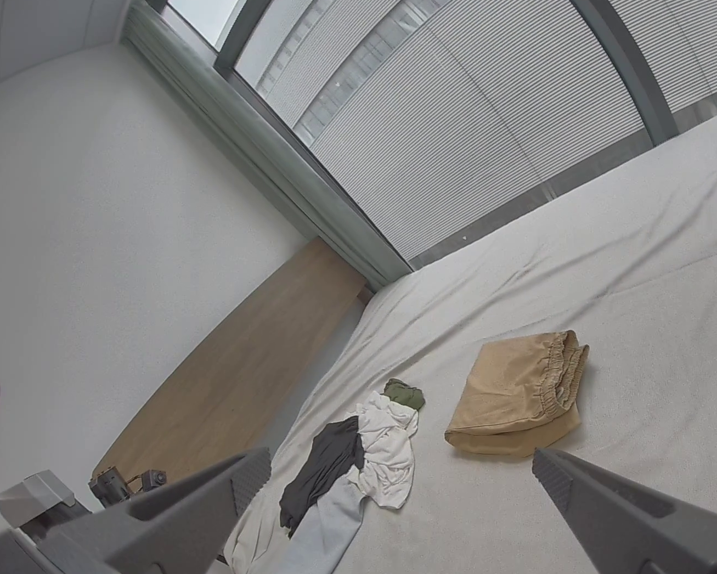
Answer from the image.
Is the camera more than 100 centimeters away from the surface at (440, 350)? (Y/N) N
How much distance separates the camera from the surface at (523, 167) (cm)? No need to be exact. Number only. 104
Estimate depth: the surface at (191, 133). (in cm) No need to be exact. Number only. 142
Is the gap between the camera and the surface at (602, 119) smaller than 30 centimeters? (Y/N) N
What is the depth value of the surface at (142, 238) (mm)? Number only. 1077
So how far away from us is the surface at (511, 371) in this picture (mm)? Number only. 463
